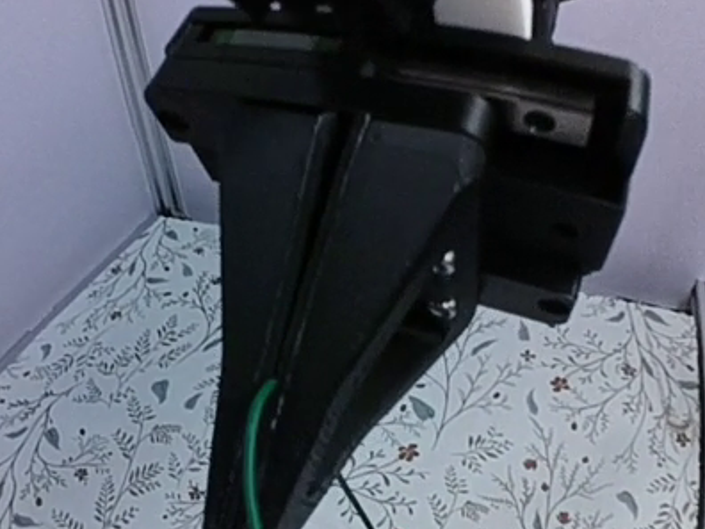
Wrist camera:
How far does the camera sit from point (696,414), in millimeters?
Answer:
Roughly 500 mm.
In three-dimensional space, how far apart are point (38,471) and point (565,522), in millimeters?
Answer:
Roughly 461 mm.
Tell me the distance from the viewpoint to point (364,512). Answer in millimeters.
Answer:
Roughly 449 mm.
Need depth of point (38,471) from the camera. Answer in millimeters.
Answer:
Roughly 483 mm.
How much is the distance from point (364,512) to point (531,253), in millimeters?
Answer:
Roughly 375 mm.
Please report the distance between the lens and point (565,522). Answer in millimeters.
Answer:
Roughly 427 mm.
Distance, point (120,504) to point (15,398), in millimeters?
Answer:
Roughly 198 mm.
